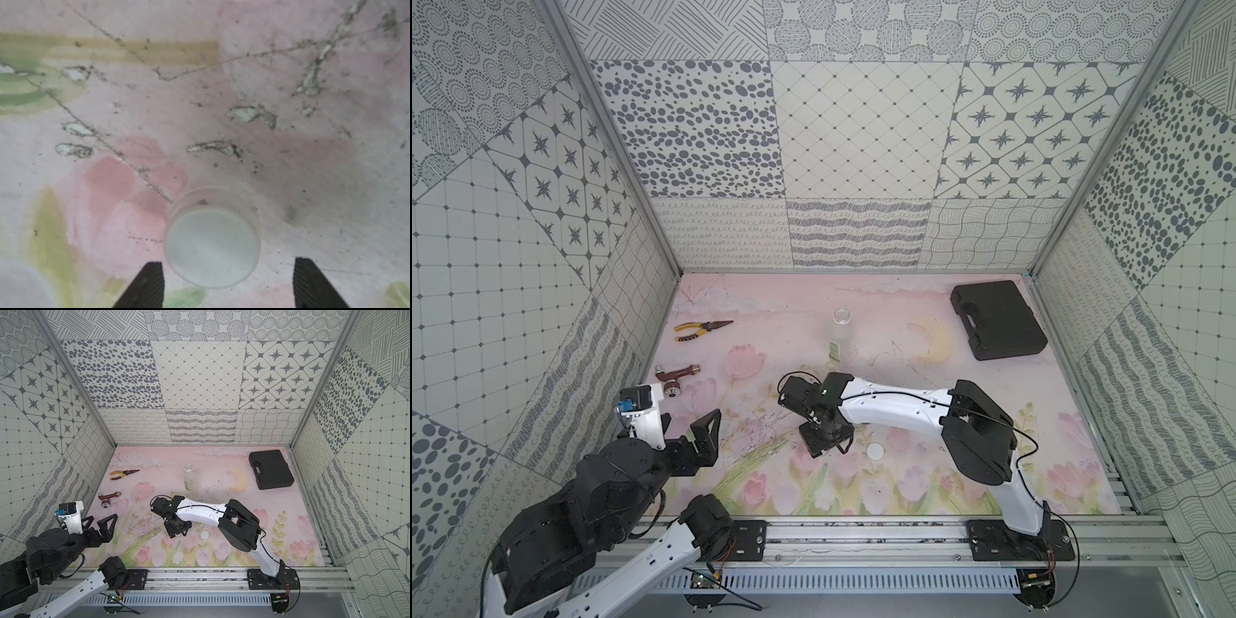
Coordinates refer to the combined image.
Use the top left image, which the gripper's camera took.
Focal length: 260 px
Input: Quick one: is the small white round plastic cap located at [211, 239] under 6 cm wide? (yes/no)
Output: yes
